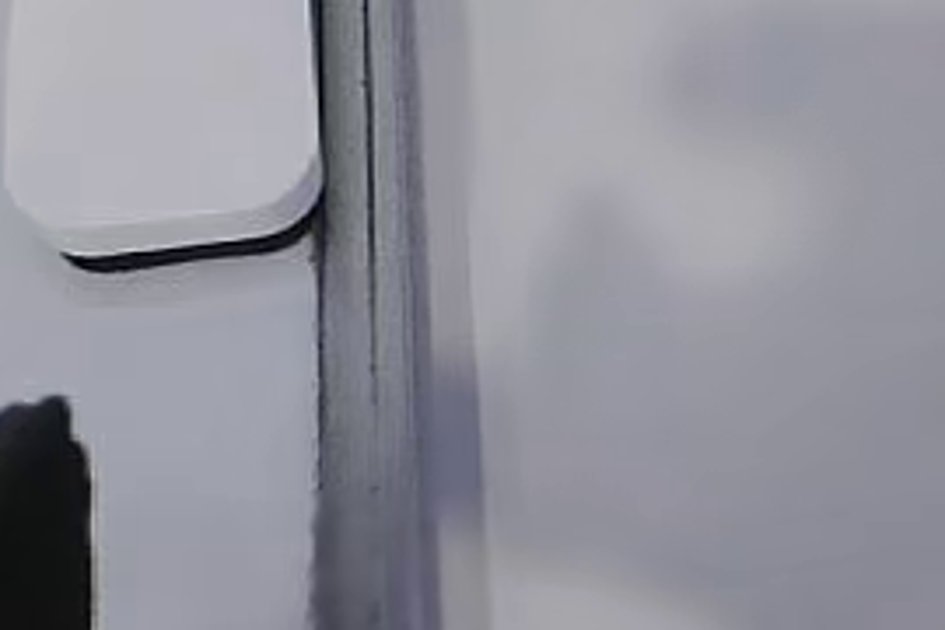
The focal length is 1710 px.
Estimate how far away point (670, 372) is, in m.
0.343
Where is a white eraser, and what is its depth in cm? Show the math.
Position in the image: (159, 33)
Edges: (11, 15), (308, 0)
Size in the image = sqrt((308 - 11)^2 + (15 - 0)^2) = 297 px
Physical size ≈ 6.2 cm
Distance = focal length * physical size / size in the image = 1710 * 6.2 / 297 = 35.7 cm
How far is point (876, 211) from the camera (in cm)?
36.3
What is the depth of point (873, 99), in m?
0.380
